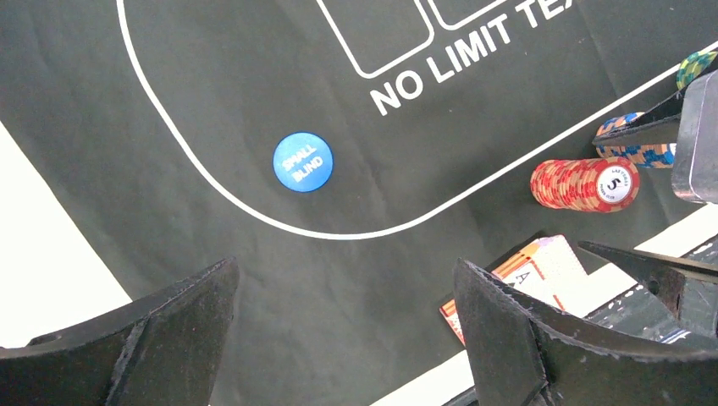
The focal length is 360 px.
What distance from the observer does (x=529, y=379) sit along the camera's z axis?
0.082 m

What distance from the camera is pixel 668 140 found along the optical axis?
219 millimetres

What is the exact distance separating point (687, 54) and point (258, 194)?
1.293 feet

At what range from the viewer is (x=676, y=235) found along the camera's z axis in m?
0.342

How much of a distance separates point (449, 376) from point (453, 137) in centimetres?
22.3

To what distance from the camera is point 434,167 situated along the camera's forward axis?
313 millimetres

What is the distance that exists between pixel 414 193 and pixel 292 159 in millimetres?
107

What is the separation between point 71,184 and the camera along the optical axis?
290 millimetres

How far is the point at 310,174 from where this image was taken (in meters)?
0.301

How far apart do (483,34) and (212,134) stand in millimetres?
237

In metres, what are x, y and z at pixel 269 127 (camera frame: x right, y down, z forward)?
(-0.078, -0.065, 0.297)

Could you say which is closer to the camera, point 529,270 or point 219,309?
point 219,309

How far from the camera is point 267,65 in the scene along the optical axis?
0.290 m

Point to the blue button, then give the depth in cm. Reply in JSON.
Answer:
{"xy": [301, 161], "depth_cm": 30.0}

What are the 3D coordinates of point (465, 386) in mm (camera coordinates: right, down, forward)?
(96, 173, 346)

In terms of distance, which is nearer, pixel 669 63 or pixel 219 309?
pixel 219 309

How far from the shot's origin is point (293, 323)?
1.059 feet

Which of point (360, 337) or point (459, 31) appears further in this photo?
point (360, 337)
